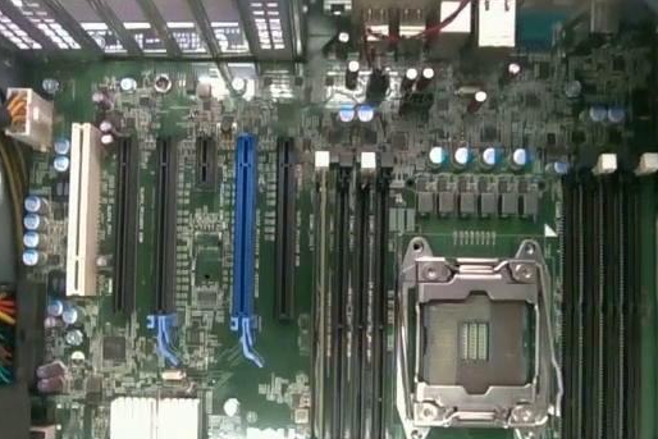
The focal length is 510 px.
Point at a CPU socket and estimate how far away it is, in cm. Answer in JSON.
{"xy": [476, 364], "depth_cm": 25.0}
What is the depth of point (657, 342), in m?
0.249
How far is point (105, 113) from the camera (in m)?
0.263
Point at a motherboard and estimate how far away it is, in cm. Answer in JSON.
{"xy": [389, 257], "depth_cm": 25.5}
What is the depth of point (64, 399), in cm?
25.9
